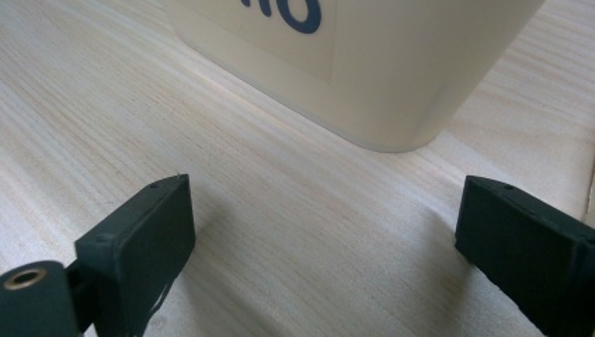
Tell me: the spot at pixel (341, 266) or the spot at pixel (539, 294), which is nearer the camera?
the spot at pixel (539, 294)
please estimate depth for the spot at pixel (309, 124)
4.7 inches
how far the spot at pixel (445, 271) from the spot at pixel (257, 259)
2.3 inches
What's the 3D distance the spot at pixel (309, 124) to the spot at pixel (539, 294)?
3.4 inches
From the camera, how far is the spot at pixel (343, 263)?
3.8 inches
